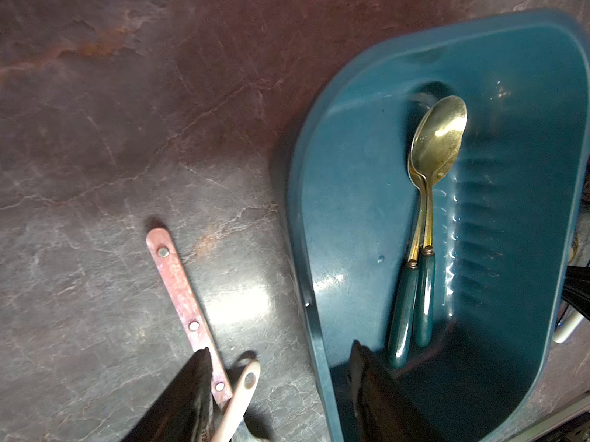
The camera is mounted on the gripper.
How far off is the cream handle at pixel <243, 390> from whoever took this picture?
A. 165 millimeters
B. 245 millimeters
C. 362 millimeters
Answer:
A.
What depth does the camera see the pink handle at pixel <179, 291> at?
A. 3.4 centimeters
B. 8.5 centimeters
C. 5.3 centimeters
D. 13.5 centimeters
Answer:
D.
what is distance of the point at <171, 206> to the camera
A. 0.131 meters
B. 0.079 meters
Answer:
A.
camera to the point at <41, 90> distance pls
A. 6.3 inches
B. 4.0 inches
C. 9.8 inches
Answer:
B.
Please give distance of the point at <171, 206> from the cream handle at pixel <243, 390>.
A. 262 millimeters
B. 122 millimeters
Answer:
B.
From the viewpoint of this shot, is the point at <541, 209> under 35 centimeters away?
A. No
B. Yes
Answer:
B.
